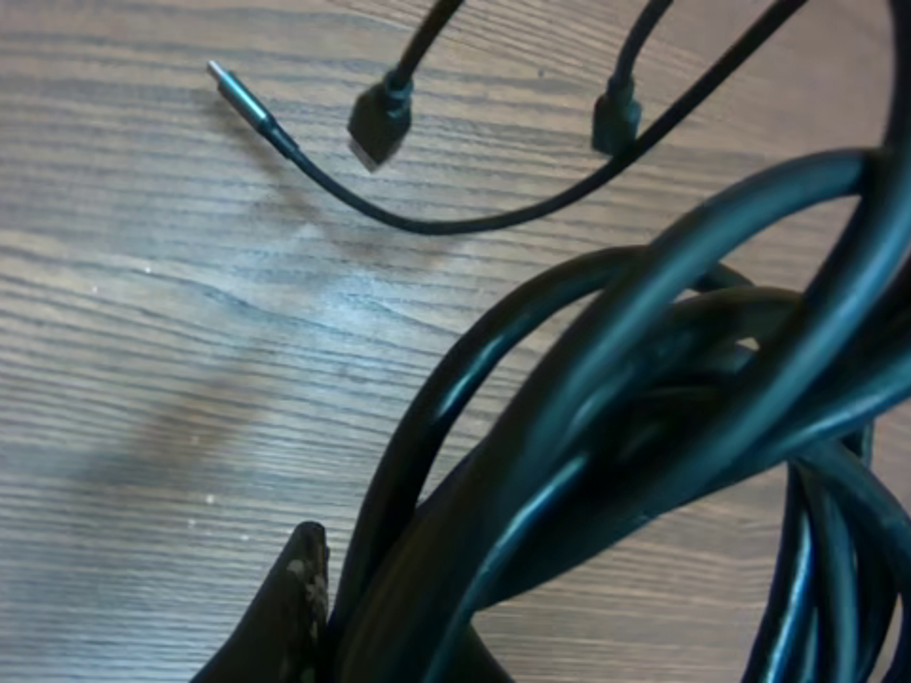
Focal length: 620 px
What is the length of the small black plug located at (380, 116) at its widest or tallest, whichever is longer (inches)?
Answer: 1.4 in
Determine whether the small black plug located at (380, 116) is narrower than 2 in. Reply YES or NO.
Answer: YES
